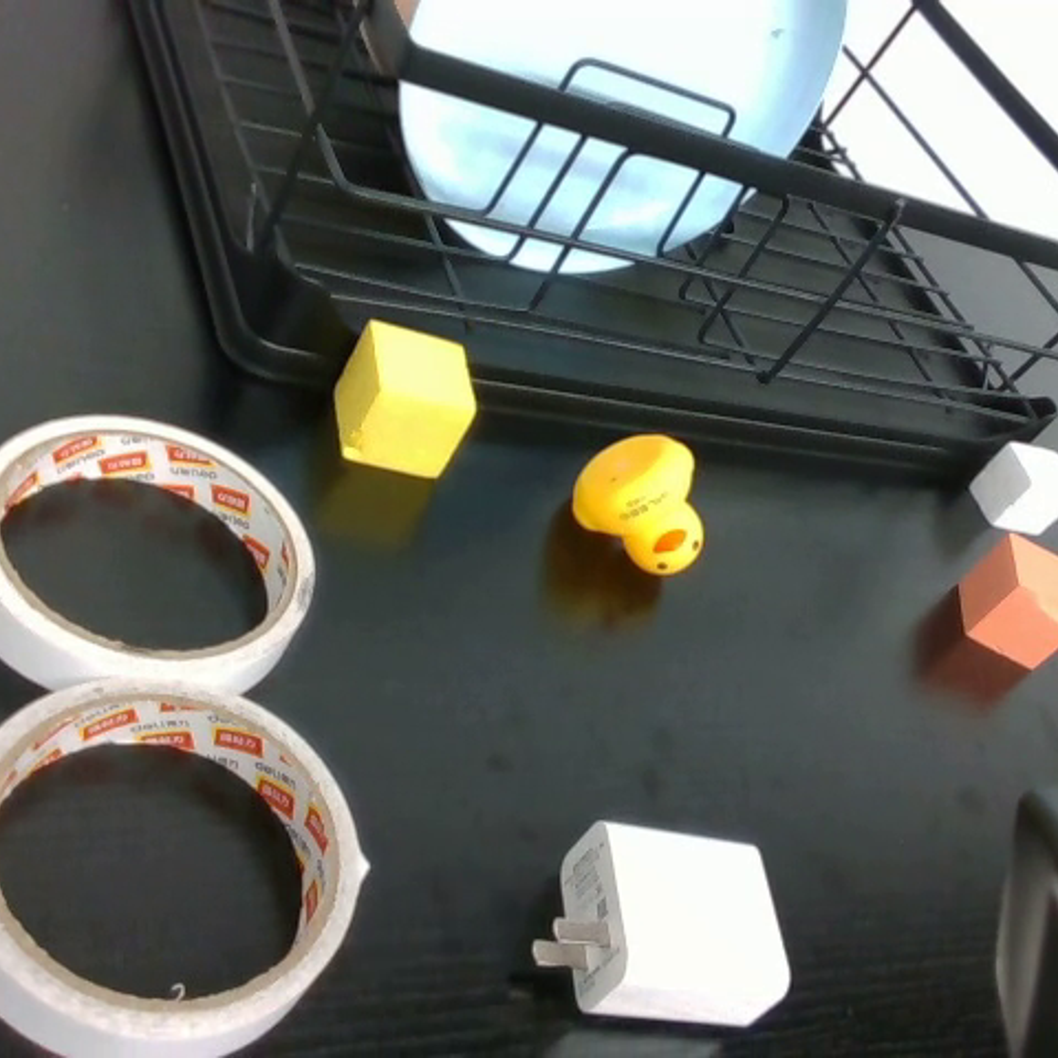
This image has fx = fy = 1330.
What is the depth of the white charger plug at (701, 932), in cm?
35.9
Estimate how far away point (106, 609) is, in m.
0.37
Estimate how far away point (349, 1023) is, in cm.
32.1
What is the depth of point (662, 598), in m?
0.49
